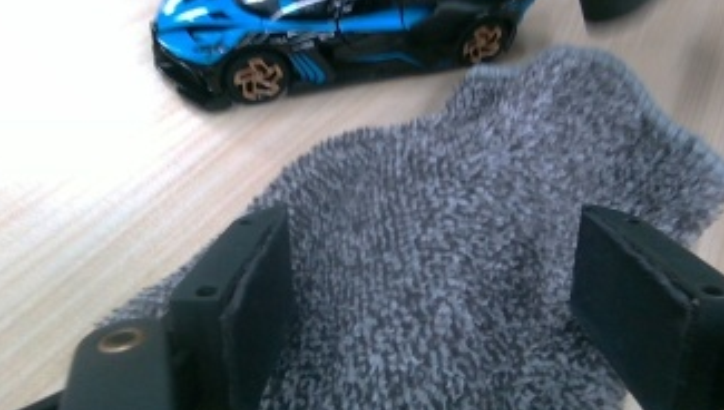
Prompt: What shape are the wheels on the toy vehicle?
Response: Round

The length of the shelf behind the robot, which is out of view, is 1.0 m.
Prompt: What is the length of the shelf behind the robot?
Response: The shelf behind the robot is 1.0 m long.

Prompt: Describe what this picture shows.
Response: A speckled grey cloth lies on a pale wood-look surface between two dark gripper fingers, with a blue and black toy car behind it.

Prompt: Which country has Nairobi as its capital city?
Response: Nairobi is the capital of Kenya.

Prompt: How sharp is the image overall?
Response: Slightly blurry and soft

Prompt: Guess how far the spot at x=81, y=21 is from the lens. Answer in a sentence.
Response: The camera is separated from the spot at x=81, y=21 by 8.0 inches.

